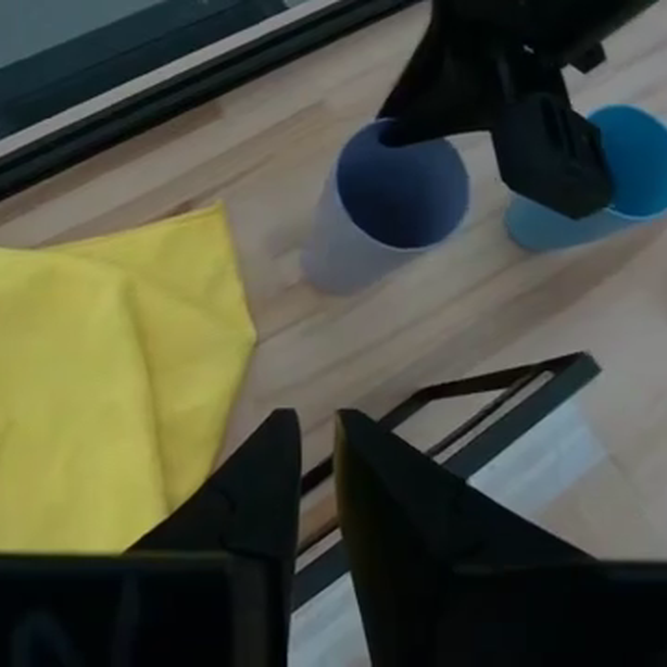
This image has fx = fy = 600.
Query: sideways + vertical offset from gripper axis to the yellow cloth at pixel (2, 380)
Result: The sideways and vertical offset from the gripper's axis to the yellow cloth at pixel (2, 380) is 18.0 cm to the left and 10.1 cm down.
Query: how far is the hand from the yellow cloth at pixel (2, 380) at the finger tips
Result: About 33.0 cm from the yellow cloth at pixel (2, 380).
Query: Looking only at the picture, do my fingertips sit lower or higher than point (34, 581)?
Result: In the picture, the fingertips appear higher than point (34, 581).
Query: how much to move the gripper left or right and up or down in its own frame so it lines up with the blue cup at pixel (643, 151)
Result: Aligning the claw with the blue cup at pixel (643, 151) in the end effector's frame takes 24.3 cm to the right and 3.9 cm up.
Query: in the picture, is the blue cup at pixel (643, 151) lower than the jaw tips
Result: No.
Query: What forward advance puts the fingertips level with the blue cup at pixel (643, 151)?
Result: Looks like 32.1 cm.
